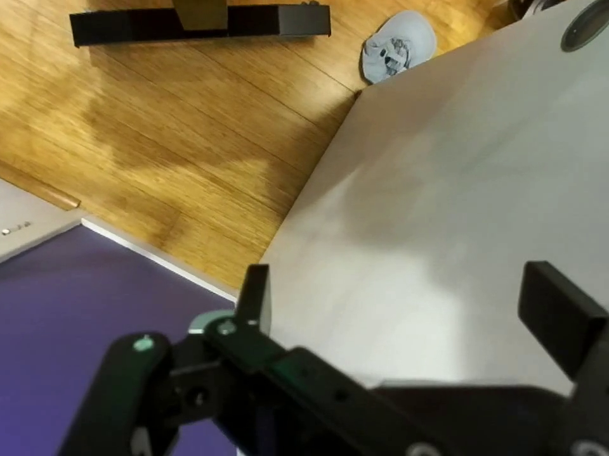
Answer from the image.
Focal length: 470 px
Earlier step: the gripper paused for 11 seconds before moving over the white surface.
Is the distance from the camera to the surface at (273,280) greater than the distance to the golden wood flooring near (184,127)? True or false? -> False.
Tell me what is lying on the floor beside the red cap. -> The cap is grey, not red.
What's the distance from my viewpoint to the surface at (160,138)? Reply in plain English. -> Its depth is about 119.8 centimeters.
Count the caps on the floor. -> One cap.
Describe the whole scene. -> The camera looks down past a black gripper at a large pale surface, with a purple panel edged in white at the lower left. Beyond them is a wooden floor with a grey cap and a long black bar-shaped object on it.
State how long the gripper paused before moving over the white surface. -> 11 seconds
